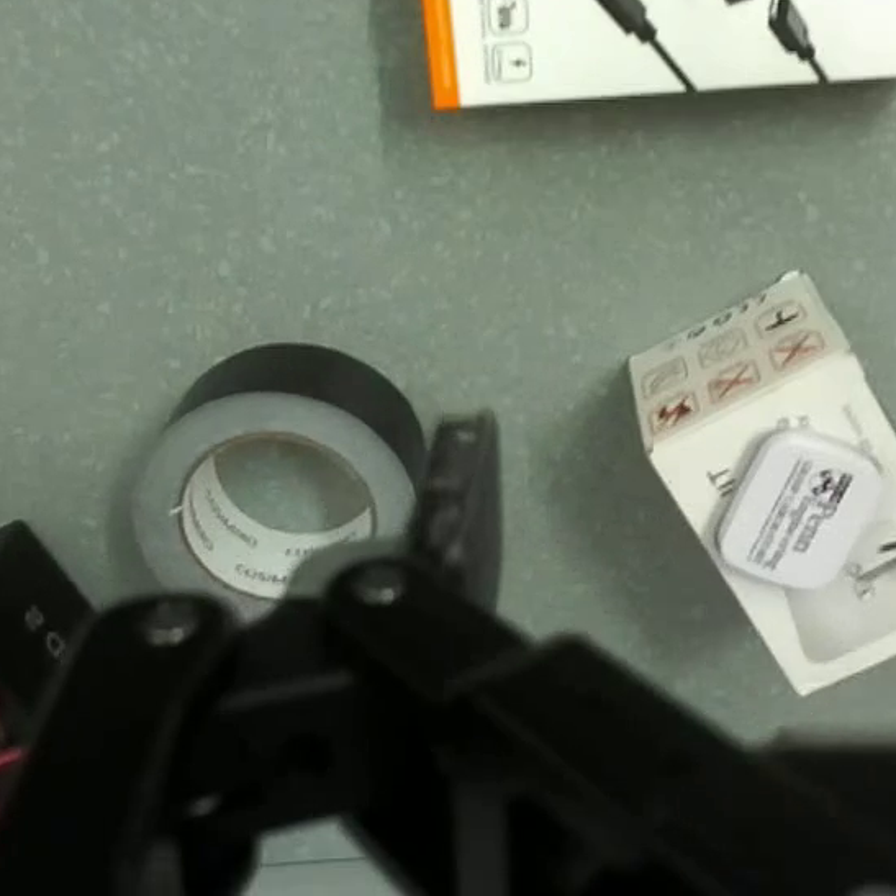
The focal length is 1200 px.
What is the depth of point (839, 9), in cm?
44.1
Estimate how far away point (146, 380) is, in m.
0.530
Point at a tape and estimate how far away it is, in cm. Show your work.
Position in the image: (294, 393)
Opposite edges: (139, 546), (404, 395)
Apparent span = √((404 - 139)² + (546 - 395)²) = 305 px
Actual span ≈ 12.8 cm
Distance from the camera = focal length · actual span / apparent span = 1200 · 12.8 / 305 = 50.4 cm
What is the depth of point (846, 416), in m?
0.445
